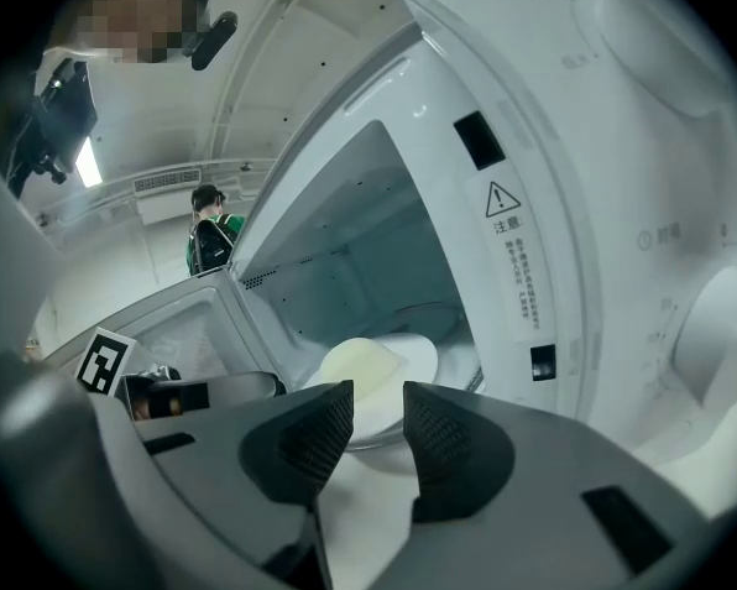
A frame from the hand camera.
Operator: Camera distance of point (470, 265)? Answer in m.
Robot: 0.073
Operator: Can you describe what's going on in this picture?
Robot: A gripper is in front of an open white microwave with a pale yellow item on a white plate inside, while a person stands in the background.
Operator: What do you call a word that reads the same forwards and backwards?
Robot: A word that reads the same in both directions is called a palindrome.
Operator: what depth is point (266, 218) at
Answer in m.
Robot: 0.144
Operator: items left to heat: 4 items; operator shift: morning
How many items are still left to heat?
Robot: 4 items
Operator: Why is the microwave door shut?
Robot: The microwave door is actually open.
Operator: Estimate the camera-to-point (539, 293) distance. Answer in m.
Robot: 0.060
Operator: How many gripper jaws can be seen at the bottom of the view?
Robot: Two jaws
